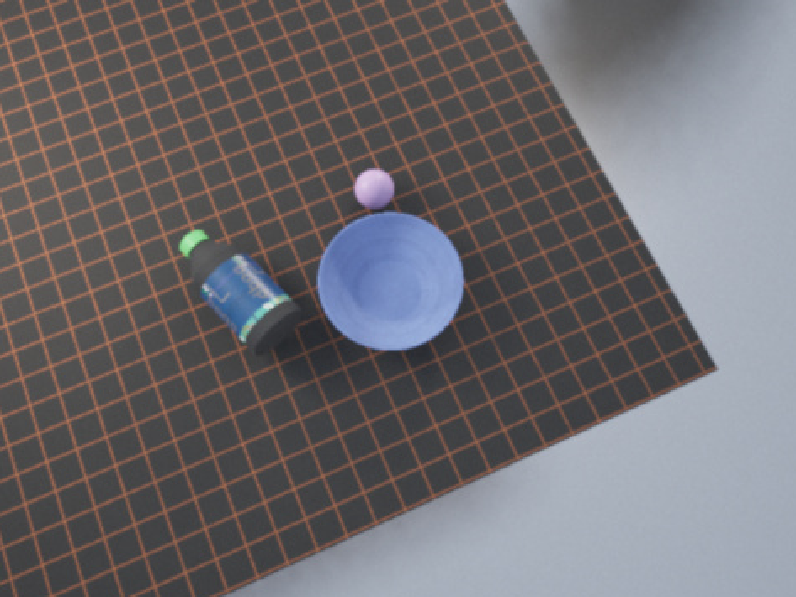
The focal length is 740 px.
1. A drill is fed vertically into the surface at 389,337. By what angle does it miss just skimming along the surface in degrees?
47°
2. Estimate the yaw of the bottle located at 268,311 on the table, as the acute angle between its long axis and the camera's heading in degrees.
46°
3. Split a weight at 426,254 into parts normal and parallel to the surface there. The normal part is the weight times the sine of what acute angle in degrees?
50°
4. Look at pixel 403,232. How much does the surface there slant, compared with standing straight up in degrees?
45°
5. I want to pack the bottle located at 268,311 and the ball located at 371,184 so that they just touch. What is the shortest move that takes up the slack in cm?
13.1 cm
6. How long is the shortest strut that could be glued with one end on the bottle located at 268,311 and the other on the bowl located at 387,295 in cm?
2.2 cm
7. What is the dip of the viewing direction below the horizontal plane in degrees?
73°
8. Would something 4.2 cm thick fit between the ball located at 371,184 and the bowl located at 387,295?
no
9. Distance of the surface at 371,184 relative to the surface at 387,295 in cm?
12.0 cm
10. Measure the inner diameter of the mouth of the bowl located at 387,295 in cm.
14.6 cm
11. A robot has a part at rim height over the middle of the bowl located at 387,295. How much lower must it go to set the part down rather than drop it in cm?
3.9 cm
